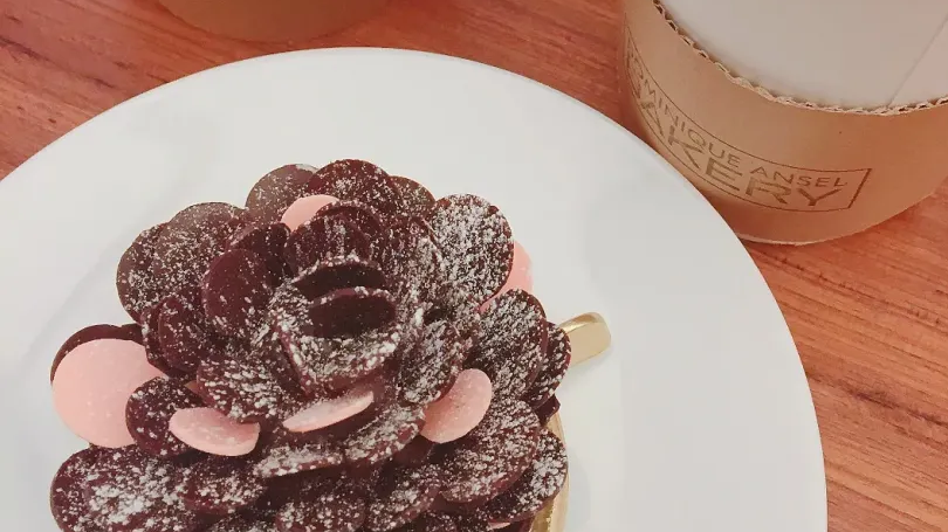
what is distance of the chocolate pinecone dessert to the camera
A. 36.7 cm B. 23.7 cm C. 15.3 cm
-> B.
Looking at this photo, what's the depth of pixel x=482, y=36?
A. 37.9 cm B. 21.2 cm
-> A.
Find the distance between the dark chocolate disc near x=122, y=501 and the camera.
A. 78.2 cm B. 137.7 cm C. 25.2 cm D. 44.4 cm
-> C.
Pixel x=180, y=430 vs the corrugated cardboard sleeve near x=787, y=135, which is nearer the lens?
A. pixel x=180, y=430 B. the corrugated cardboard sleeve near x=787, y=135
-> A.
